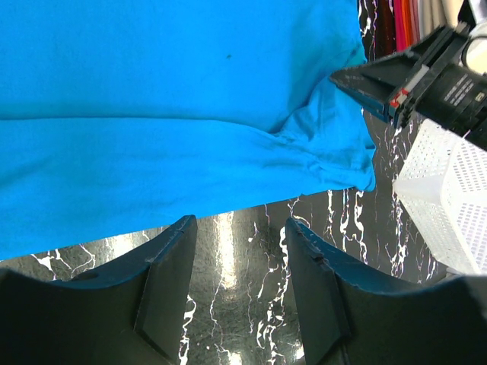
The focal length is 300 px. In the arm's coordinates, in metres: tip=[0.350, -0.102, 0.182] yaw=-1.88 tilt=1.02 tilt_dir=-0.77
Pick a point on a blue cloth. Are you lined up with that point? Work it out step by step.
Blue cloth: pixel (151, 112)
Where the gripper would land if lowered straight down: (139, 203)
Gap right in the image: about 0.009 m
Gap up in the image: about 0.090 m
Image right, in the arm's axes = (cos(yaw), sin(yaw)) = (cos(-1.88), sin(-1.88)) = (-0.304, -0.953)
Image up, in the arm's axes = (-sin(yaw), cos(yaw)) = (0.953, -0.304)
Move = gap right * image right + gap up * image up = 0.009 * (-0.304, -0.953) + 0.090 * (0.953, -0.304) = (0.083, -0.036) m
Target = tip + move = (0.350, -0.102) + (0.083, -0.036) = (0.433, -0.138) m
Length of the move = sqrt(0.083^2 + (-0.036)^2) = 0.090 m
Lined up (within 0.02 m)? 0.090 >= 0.02, so no
